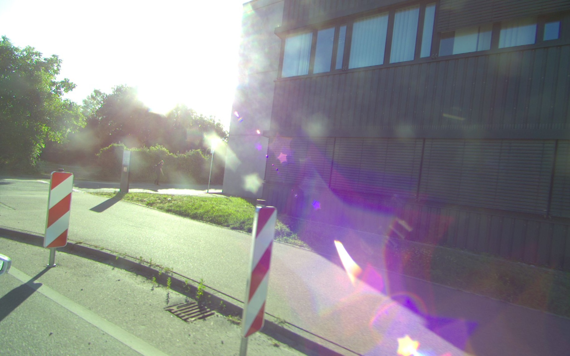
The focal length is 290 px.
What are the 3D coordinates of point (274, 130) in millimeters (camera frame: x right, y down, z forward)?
(-419, -1863, 10260)

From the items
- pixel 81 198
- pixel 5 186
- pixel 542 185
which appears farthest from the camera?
pixel 5 186

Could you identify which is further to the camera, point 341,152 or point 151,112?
point 151,112

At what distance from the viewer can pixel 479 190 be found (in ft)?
21.9

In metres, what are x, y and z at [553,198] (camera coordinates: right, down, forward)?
(5.52, 0.24, 6.04)

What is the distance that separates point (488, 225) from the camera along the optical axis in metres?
6.64

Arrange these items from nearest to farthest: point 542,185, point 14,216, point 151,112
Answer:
point 542,185 → point 14,216 → point 151,112

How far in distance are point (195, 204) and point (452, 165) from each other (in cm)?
782

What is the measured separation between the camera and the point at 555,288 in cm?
484

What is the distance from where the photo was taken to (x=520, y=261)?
626 cm

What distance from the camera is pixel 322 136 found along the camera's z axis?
9.02 m

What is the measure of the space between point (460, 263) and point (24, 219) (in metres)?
9.25

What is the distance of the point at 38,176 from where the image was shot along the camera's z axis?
18.3 m

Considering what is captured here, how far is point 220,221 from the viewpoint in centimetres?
838

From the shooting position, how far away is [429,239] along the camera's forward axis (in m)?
7.31

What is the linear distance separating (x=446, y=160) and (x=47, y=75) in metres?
23.8

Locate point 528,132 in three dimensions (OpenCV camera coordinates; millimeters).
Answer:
(5118, -1100, 6199)

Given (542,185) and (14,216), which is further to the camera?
(14,216)

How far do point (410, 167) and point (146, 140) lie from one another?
211 feet

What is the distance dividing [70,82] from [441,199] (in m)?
26.8

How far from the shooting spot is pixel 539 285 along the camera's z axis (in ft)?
16.2

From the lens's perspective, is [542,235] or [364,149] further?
[364,149]

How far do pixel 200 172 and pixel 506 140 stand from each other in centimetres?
2568
